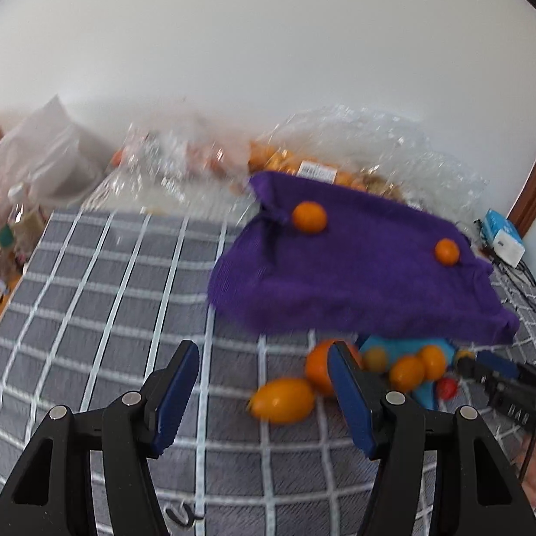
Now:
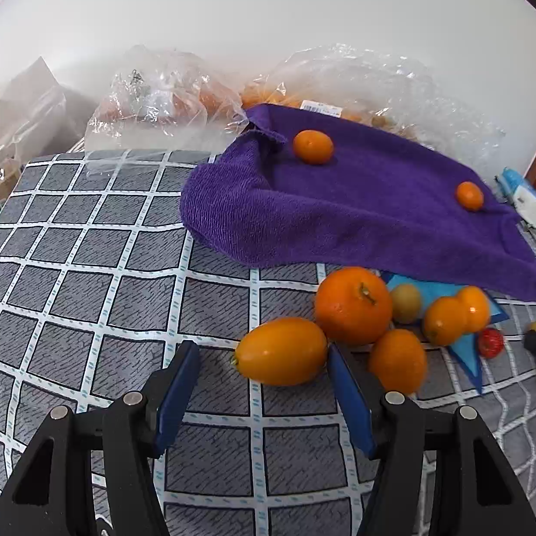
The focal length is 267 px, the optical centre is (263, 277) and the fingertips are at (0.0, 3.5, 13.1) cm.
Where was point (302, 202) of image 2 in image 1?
[298, 291]
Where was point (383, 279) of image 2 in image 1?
[358, 344]
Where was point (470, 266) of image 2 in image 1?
[436, 325]
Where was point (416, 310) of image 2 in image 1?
[382, 368]
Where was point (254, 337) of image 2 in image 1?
[262, 392]
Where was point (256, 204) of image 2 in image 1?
[264, 292]
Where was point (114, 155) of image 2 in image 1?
[137, 219]
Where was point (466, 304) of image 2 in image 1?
[426, 360]
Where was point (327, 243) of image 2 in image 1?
[316, 316]
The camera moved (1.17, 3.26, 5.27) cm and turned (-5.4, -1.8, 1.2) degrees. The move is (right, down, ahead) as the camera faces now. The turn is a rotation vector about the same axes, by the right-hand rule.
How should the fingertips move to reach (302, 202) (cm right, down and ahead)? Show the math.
Same point in image 1: (298, 291)
Lens distortion: small
Without the rotation = (298, 291) rotated by (5.4, 1.8, -1.2) degrees = (307, 265)
Disparity in y = 265 - 202 = 63 px
Pixels from centre = 265 - 277 = -12 px
Depth = (focal length * move down - pixels from centre * move ahead) / disparity = (267 * 3.26 - (-12) * 5.27) / 63 = (870.42 - (-63.24)) / 63 = 933.66 / 63 = 14.8 cm
Right of the camera: about 2.3 cm
Down from the camera: about -4.3 cm
From the fingertips = (right, down, depth) - fingertips = (2.3, -4.3, 14.8) - (0.0, 3.5, 13.1) = (2.3, -7.8, 1.7) cm
Between the fingers? no
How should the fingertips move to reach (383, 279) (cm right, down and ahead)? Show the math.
Same point in image 1: (358, 344)
Lens distortion: too large to triangulate
Depth by eye: about 17.0 cm
Right of the camera: about 8.3 cm
Down from the camera: about 0.1 cm
From the fingertips = (right, down, depth) - fingertips = (8.3, 0.1, 17.0) - (0.0, 3.5, 13.1) = (8.3, -3.4, 3.9) cm
Between the fingers? no
